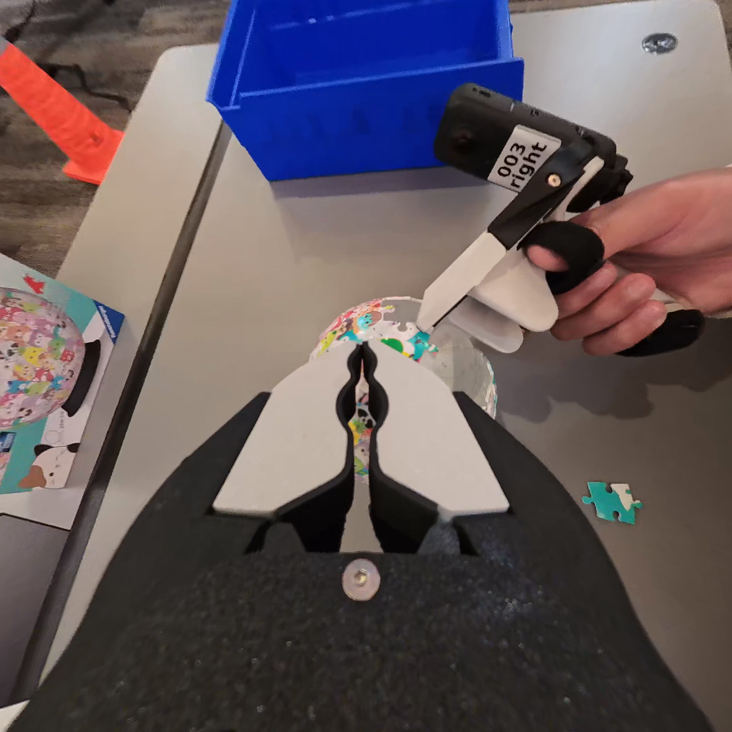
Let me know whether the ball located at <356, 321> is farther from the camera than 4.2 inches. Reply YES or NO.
YES

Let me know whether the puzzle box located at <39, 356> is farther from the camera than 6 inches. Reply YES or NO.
YES

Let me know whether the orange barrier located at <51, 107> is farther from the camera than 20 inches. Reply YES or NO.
YES

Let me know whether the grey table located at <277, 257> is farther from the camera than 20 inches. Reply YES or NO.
NO

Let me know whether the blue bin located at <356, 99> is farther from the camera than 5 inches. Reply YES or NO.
YES

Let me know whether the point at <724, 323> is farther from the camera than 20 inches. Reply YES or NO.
NO

